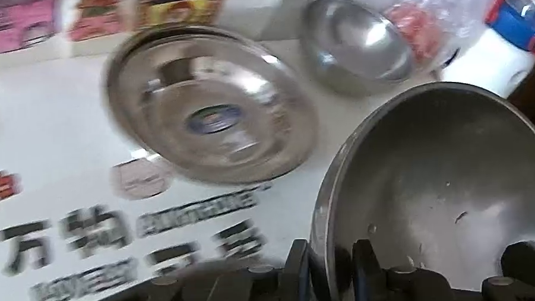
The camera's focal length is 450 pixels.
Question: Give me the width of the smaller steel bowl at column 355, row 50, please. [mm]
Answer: 119 mm, roughly.

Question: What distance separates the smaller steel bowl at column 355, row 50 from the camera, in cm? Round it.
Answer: 46 cm or so.

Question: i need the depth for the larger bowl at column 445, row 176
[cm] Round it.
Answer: 20 cm.

